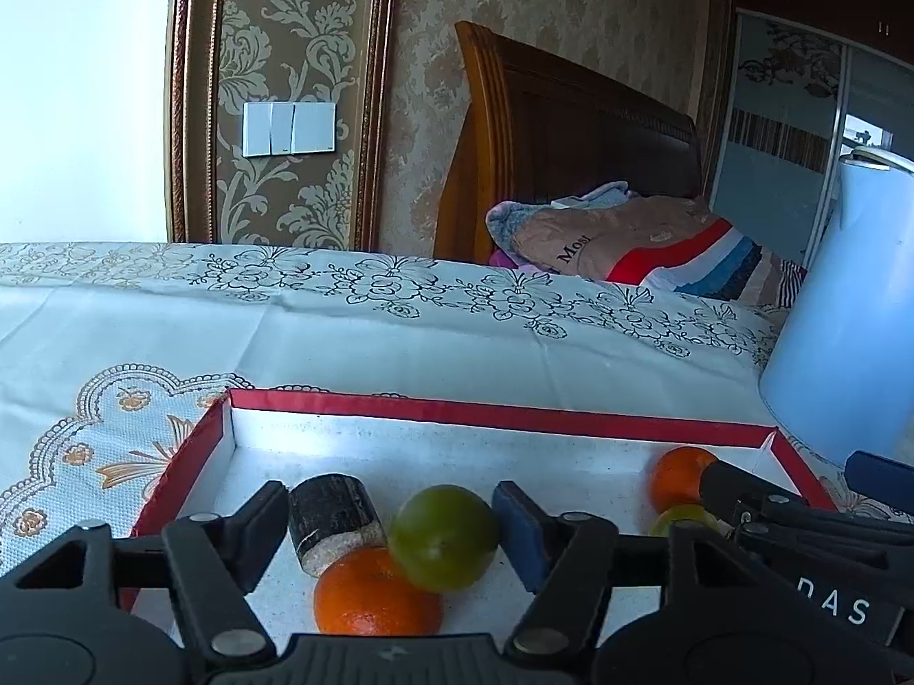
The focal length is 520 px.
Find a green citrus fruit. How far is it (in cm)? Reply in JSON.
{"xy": [444, 535], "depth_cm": 12.8}
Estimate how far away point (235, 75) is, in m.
0.675
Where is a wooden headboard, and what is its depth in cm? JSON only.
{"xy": [547, 129], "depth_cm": 114.9}
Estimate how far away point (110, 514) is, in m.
0.203
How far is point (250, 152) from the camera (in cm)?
75.7
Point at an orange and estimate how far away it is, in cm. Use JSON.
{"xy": [363, 597], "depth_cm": 15.1}
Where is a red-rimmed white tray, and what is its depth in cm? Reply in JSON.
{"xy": [574, 461], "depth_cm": 25.3}
